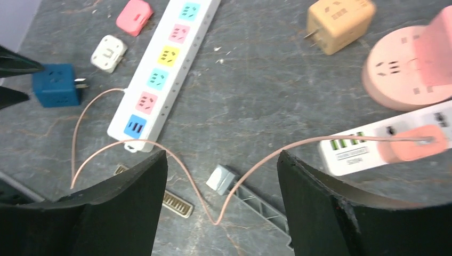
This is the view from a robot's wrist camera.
How would the fingertips need to move, in centimetres along the camera axes x right, y down, z forward, to reach the beige cube socket? Give x, y, z. Answer: (14.1, -15.0, 12.7)
Determine where the blue plug lies with respect to the gripper's fingertips, reporting x, y, z in centimetres with camera axes x right, y down, z forward. Answer: (-28.8, -8.8, 24.6)
